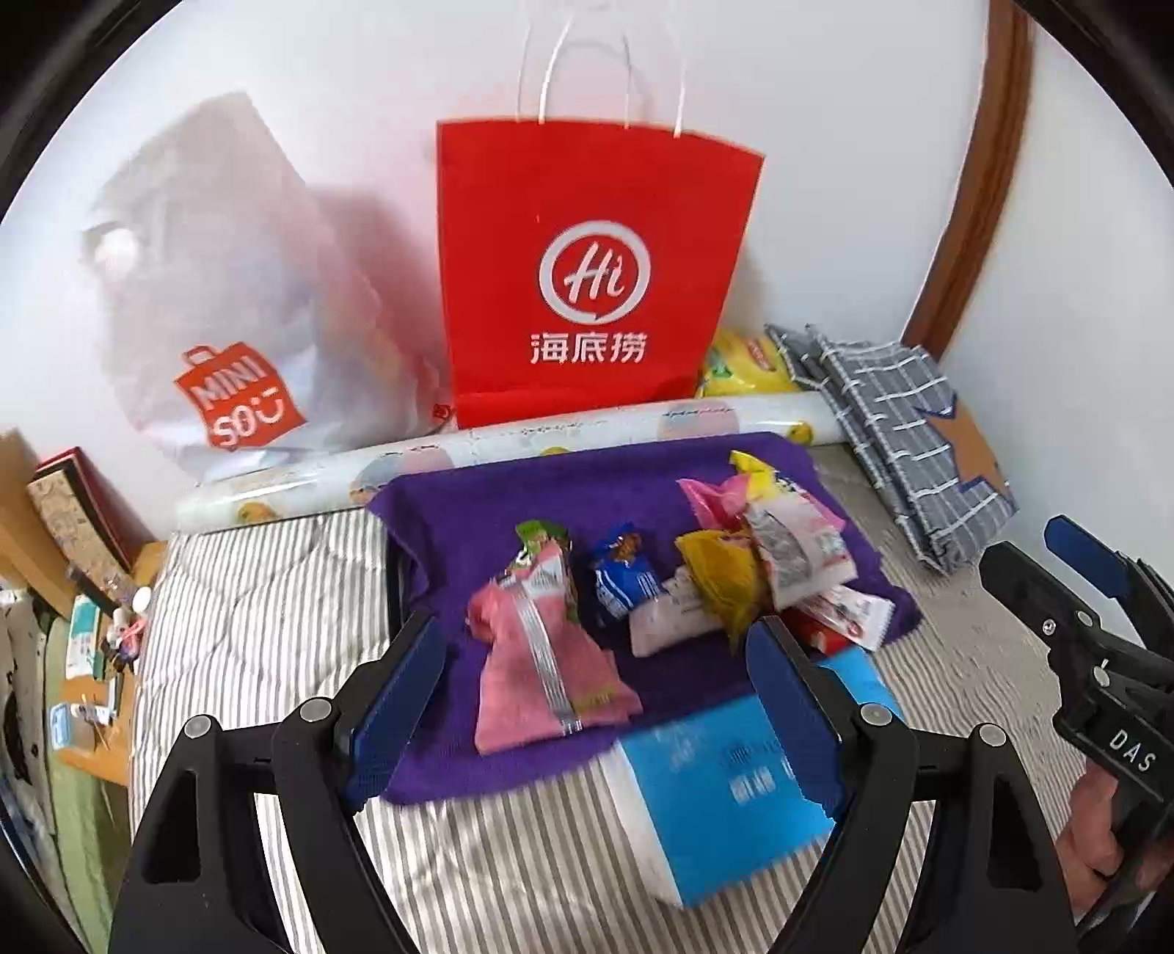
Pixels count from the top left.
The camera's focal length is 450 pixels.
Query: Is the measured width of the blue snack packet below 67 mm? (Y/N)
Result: Y
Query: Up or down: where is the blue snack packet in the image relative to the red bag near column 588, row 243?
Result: down
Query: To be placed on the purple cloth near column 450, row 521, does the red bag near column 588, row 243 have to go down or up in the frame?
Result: down
